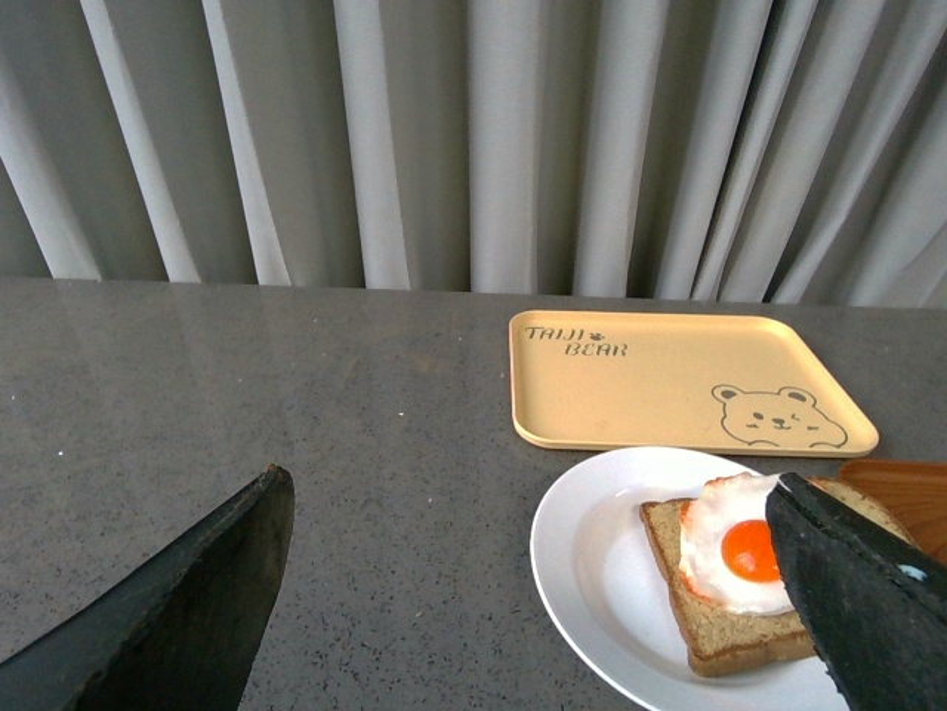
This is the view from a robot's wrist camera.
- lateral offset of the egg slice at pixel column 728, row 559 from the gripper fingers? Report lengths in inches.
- Right 5.2 inches.
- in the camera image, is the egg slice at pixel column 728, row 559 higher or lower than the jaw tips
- Lower.
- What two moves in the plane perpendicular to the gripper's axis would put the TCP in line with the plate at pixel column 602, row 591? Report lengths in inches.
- Right 2.9 inches and down 9.3 inches.
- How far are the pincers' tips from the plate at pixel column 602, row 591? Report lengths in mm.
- Approximately 301 millimeters.
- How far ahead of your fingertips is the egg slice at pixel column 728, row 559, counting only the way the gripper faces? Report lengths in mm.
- Approximately 150 millimeters.
